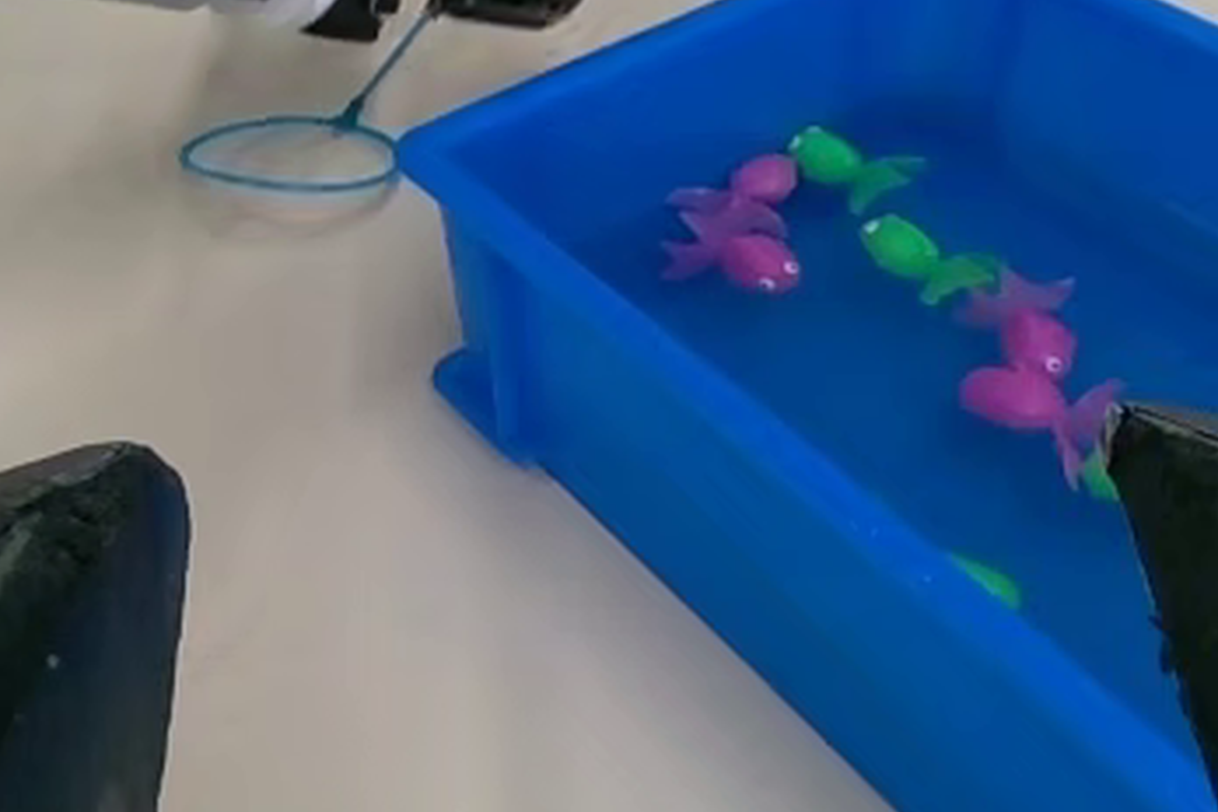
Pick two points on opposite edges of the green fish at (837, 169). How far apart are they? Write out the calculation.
True size: about 3.2 cm
Endpoints: (794, 156), (897, 188)
Size in the image = sqrt((897 - 794)^2 + (188 - 156)^2) = 108 px
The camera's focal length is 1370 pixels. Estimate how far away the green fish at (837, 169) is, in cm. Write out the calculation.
Distance from the camera = focal length * true size / size in the image = 1370 * 3.2 / 108 = 40.6 cm
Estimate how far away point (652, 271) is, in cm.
37.4
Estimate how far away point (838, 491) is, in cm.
24.3
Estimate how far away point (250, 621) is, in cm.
32.2
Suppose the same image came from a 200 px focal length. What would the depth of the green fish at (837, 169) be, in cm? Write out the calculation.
Distance from the camera = focal length * true size / size in the image = 200 * 3.2 / 108 = 5.9 cm
